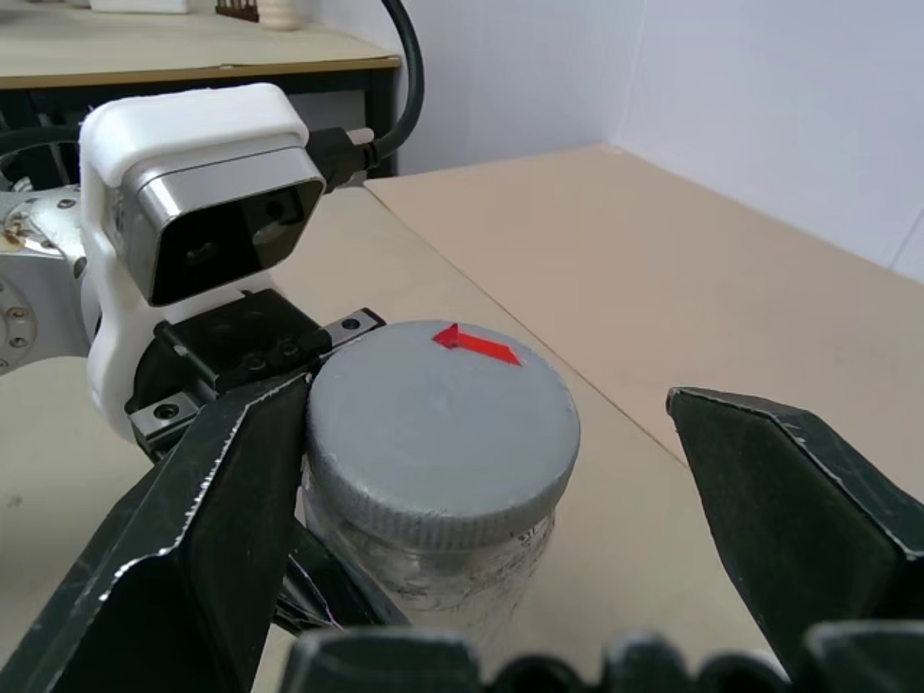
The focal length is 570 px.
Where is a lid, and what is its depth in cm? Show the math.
Location: (443, 441)
Edge pixels: (309, 441), (579, 428)
Size in the image = √((579 - 309)² + (441 - 428)²) = 270 px
Physical size ≈ 4.5 cm
Depth = focal length · physical size / size in the image = 570 · 4.5 / 270 = 9.5 cm
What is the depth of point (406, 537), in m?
0.088
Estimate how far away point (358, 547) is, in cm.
9.9
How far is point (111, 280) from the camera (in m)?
0.146
